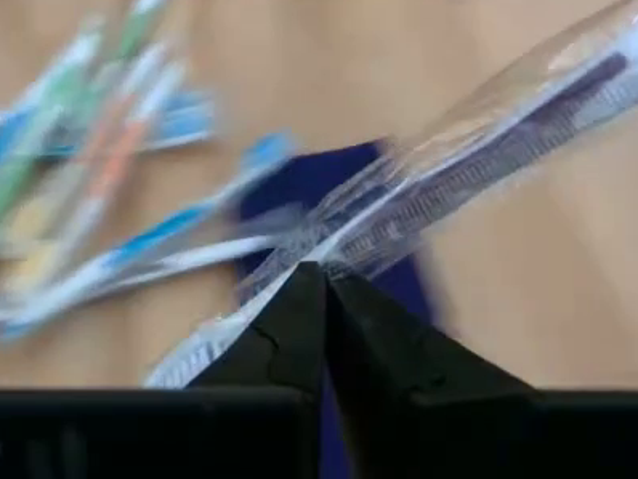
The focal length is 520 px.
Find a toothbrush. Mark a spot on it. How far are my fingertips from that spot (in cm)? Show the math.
Where the fingertips would meet: pixel (318, 281), depth ≈ 10.9 cm
Toothbrush: pixel (268, 156), depth ≈ 29.6 cm
Forward = object depth − fingertip depth = 29.6 − 10.9 = 18.7 cm
Right of the fingertips ≈ -1.0 cm
Down from the fingertips ≈ -3.9 cm
Distance = √(forward² + right² + down²) = √(18.7² + (-1.0)² + (-3.9)²) = 19.1 cm
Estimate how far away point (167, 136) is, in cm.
30.9
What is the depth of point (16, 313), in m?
0.248
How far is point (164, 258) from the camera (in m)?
0.267
